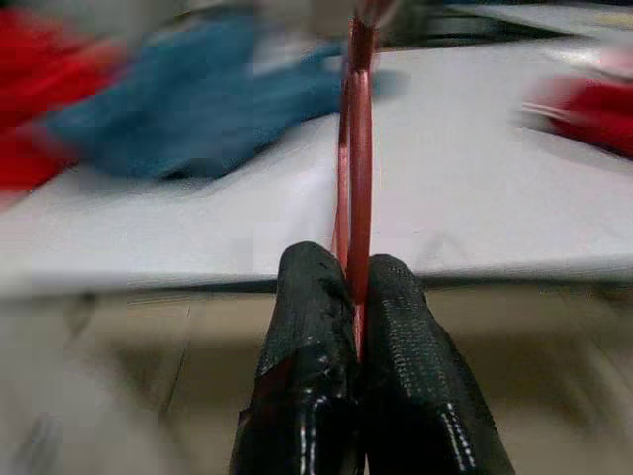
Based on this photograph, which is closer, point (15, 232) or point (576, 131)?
point (15, 232)

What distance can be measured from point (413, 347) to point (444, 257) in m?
0.203

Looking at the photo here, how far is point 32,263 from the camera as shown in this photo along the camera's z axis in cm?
26.5

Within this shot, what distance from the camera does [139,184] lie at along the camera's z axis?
1.147ft

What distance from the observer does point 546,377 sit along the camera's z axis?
856 millimetres

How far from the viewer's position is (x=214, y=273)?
248 millimetres

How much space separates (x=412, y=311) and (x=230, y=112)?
1.232 feet

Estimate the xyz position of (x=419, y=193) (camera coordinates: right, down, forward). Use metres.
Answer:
(0.083, -0.033, 0.320)

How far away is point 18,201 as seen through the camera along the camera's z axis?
33.5 centimetres

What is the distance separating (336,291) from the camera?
0.238 ft

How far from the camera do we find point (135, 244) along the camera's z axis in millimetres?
276

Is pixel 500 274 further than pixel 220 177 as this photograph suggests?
No

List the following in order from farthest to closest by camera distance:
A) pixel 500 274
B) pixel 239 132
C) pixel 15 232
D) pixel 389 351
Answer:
pixel 239 132, pixel 15 232, pixel 500 274, pixel 389 351

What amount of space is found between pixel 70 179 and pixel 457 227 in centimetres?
33.4

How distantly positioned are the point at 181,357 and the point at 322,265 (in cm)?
89.4

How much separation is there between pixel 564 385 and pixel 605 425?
0.097m

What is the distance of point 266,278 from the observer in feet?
0.796

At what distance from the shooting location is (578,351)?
86.9cm

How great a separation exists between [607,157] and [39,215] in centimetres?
48.2

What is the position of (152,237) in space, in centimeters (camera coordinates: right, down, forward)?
(-11.4, 0.1, 28.3)

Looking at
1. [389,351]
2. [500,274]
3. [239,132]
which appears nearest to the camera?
[389,351]

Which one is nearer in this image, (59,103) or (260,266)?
(260,266)

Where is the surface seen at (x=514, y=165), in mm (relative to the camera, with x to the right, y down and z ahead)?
(176, -62, 356)
